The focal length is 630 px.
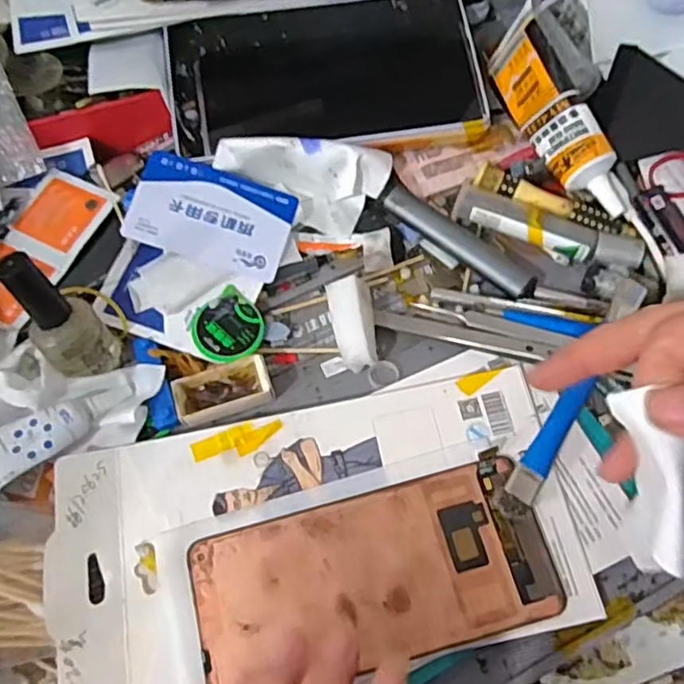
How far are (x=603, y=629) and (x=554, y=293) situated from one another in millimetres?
168

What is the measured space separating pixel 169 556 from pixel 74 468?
0.063 meters

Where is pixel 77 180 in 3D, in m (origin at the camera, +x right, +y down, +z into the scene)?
(-0.159, -0.097, 0.378)

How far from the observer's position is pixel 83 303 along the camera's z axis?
32.3 cm

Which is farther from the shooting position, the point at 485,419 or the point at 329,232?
the point at 329,232

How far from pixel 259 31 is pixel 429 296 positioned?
198 mm

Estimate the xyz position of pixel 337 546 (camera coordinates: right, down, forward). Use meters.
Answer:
(-0.002, 0.092, 0.285)

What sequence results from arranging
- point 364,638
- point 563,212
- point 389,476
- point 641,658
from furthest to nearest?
point 641,658 > point 563,212 > point 389,476 > point 364,638

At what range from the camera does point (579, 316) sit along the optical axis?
1.106 feet

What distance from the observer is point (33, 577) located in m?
0.282

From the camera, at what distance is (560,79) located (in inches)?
13.57

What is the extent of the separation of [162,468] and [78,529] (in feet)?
0.148

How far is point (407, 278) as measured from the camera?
35.7cm

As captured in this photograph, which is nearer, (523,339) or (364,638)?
(364,638)

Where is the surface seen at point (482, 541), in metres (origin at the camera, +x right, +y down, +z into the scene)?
(0.063, 0.090, 0.284)

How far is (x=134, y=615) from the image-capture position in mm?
280

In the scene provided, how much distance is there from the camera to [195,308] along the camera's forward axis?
1.114 feet

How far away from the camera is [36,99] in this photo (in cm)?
38.1

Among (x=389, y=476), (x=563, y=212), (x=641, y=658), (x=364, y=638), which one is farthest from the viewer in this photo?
(x=641, y=658)

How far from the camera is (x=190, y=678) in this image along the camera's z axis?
266mm

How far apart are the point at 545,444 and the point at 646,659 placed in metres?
0.246
